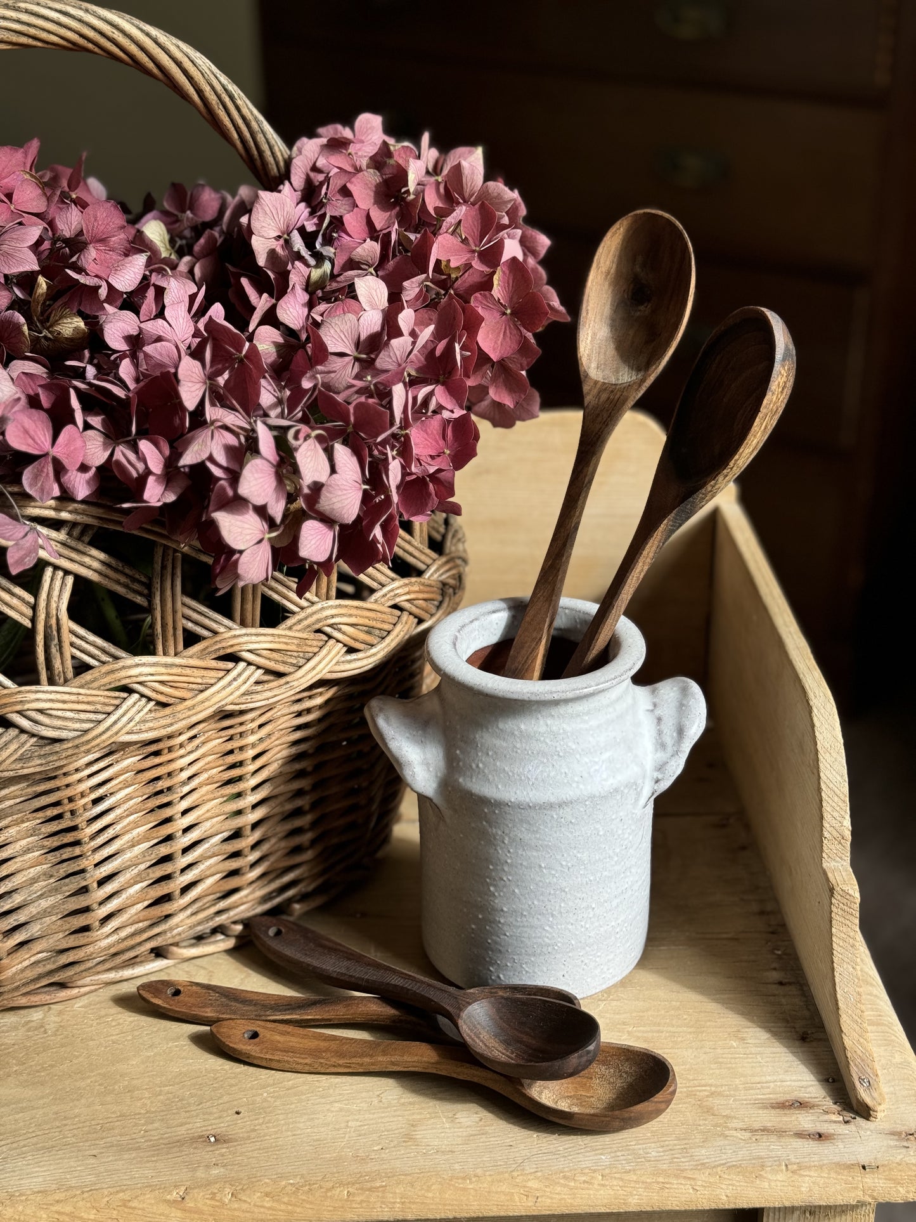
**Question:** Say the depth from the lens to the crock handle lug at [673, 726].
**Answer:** around 0.756 metres

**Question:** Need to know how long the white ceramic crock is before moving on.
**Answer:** around 0.147 metres

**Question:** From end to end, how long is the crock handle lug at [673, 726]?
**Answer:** around 0.048 metres

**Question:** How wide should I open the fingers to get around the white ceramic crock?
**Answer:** around 0.090 metres

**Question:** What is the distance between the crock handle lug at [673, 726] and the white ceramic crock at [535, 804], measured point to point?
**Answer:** around 0.071 metres

